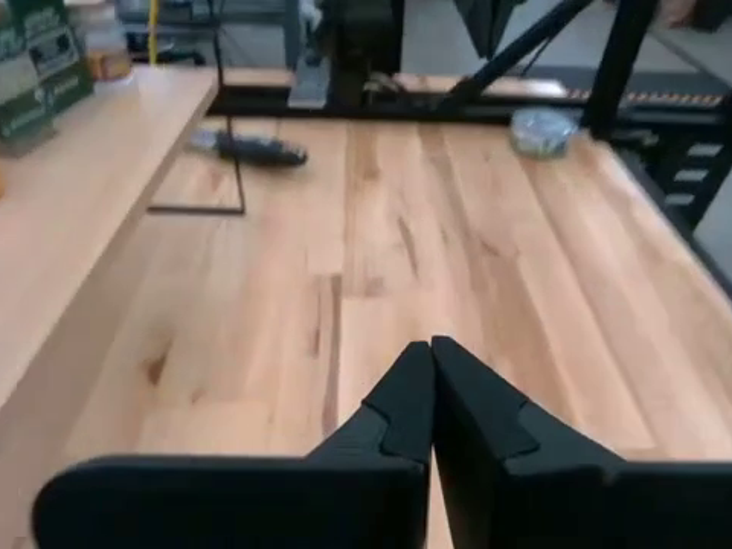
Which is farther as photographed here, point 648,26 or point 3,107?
point 648,26

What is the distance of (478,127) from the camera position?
27.67 inches

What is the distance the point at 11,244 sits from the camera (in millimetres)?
246

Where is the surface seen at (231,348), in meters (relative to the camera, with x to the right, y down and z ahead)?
(-0.105, 0.058, 0.389)

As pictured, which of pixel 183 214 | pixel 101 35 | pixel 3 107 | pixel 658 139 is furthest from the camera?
pixel 658 139

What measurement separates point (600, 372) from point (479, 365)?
1.121 feet

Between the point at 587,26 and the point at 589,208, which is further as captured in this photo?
the point at 587,26

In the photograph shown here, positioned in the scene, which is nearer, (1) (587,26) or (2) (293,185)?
(2) (293,185)

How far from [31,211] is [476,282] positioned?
1.116 feet

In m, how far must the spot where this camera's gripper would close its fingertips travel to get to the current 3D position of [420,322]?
0.309

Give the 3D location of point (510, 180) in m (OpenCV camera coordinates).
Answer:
(0.175, -0.114, 0.594)

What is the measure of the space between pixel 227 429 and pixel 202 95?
0.829ft

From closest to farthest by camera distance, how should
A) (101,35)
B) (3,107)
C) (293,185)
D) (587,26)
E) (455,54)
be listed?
(3,107)
(101,35)
(293,185)
(455,54)
(587,26)

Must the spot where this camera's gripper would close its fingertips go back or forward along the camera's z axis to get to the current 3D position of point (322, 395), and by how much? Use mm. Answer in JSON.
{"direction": "forward", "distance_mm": 250}

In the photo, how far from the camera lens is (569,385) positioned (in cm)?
37.2

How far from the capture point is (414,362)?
0.091 metres

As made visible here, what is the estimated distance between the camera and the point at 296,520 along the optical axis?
0.116ft

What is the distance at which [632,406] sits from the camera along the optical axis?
14.16 inches

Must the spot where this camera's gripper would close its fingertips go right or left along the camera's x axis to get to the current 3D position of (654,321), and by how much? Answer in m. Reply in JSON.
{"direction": "right", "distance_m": 0.242}

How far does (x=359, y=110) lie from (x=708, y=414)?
21.50 inches

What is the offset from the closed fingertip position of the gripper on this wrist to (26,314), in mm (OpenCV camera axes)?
(-158, -3, 104)

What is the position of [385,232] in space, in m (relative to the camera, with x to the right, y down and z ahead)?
(0.020, -0.043, 0.507)

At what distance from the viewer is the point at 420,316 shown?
16.58 inches

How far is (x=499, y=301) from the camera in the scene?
1.436 feet

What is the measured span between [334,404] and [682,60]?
4075 mm

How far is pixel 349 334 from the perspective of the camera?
404mm
